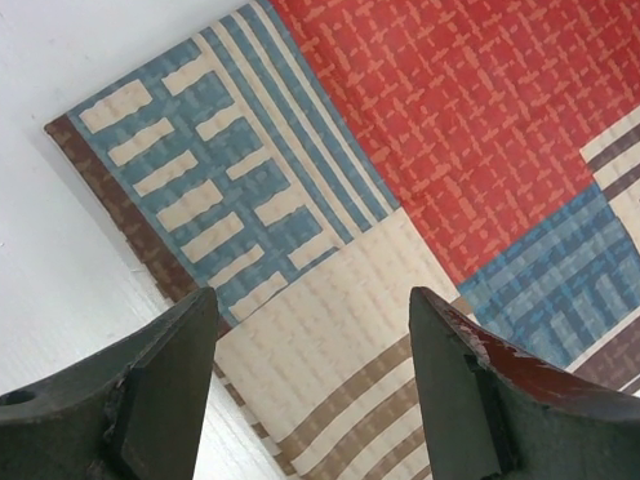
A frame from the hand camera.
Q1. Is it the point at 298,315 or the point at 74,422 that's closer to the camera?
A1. the point at 74,422

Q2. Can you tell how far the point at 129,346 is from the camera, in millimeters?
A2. around 100 mm

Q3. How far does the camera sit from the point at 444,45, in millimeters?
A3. around 266 mm

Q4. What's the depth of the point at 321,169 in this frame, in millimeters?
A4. around 255 mm

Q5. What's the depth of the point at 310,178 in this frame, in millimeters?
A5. around 253 mm

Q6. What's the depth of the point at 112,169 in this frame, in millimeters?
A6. around 230 mm

